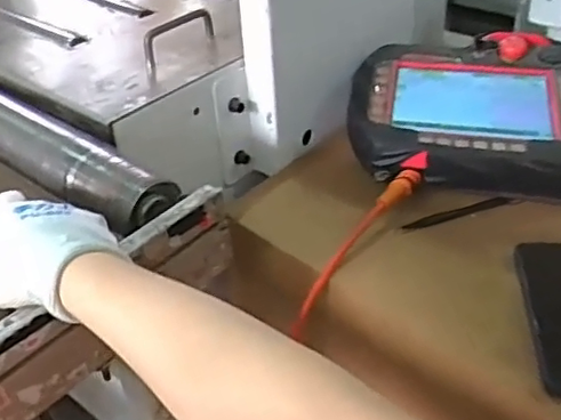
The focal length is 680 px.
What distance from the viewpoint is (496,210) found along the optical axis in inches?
27.58

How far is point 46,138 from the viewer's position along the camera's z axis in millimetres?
603

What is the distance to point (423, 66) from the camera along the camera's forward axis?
2.591ft

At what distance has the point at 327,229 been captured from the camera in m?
0.703

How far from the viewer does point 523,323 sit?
0.569m

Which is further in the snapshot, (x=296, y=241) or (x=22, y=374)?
(x=296, y=241)

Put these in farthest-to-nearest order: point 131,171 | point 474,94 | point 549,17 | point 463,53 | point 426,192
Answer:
point 549,17 → point 463,53 → point 474,94 → point 426,192 → point 131,171

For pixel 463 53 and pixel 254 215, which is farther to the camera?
pixel 463 53

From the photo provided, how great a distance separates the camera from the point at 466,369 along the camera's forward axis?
56.5cm

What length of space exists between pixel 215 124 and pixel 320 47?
302 millimetres

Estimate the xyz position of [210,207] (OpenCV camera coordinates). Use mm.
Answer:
(-53, -2, 523)

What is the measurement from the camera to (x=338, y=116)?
0.777 m

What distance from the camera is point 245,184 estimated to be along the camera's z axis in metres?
0.785

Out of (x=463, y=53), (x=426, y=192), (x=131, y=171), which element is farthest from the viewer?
(x=463, y=53)

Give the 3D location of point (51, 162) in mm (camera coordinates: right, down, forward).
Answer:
(-195, -40, 581)

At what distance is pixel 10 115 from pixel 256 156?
262mm

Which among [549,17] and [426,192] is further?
[549,17]

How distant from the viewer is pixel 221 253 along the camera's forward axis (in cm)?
55.3

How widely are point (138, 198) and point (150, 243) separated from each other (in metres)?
0.060

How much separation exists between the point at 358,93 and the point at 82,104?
0.286 metres

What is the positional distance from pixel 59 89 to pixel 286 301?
0.323 m

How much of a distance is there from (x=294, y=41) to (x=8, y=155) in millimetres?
506

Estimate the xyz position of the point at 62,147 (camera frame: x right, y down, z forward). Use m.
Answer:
(-0.188, -0.054, 0.587)
